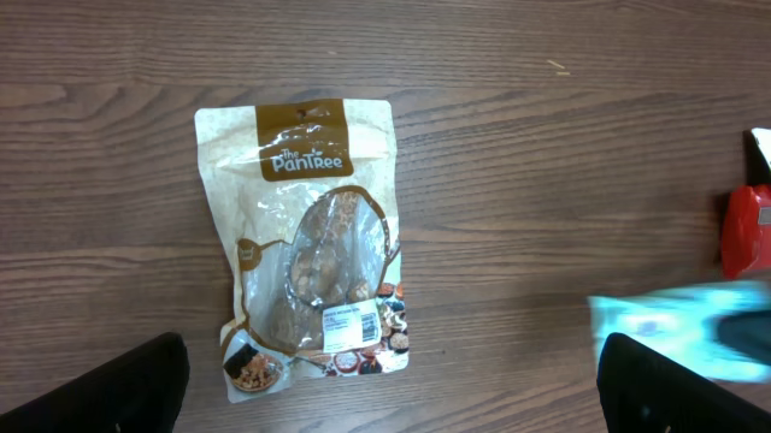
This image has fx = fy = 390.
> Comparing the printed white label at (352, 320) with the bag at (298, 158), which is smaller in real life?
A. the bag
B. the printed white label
B. the printed white label
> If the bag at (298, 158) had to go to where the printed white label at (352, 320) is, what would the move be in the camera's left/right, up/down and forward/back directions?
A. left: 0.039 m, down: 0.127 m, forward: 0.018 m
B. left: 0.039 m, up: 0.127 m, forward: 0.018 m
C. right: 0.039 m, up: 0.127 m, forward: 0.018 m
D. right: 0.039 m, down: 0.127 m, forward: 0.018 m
D. right: 0.039 m, down: 0.127 m, forward: 0.018 m
